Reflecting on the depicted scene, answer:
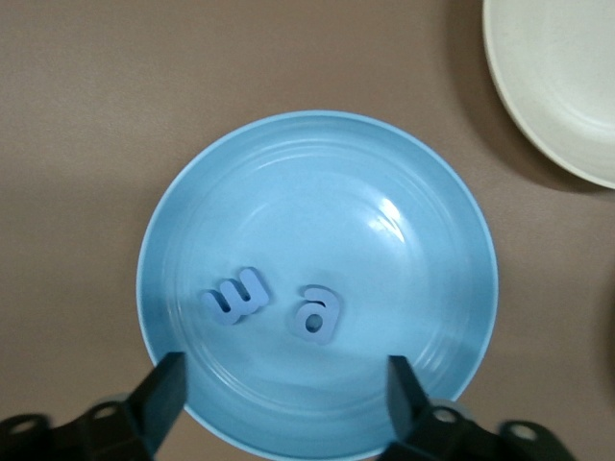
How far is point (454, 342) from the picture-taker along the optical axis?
8.34 inches

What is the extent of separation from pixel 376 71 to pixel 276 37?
0.200ft

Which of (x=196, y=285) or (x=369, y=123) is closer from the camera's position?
(x=369, y=123)

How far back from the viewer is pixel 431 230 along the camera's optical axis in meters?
0.213

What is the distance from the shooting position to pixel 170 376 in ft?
0.449

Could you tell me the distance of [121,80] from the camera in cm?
21.4

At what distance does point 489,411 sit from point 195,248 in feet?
0.692

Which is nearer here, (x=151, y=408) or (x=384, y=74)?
(x=151, y=408)

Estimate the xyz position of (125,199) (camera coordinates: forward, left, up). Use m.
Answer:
(0.220, 0.110, 0.021)

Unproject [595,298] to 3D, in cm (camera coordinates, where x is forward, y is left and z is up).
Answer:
(23.1, -17.9, -4.0)

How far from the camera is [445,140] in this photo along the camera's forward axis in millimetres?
220

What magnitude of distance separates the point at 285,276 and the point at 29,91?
18.3 cm

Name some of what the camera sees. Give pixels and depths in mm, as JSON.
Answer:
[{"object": "round matte blue plate", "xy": [432, 192], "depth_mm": 206}]

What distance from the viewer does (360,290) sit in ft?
0.725

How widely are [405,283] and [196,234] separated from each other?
0.125m

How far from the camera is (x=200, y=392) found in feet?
0.695

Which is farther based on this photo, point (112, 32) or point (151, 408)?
point (112, 32)

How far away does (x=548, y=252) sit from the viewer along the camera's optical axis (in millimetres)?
228
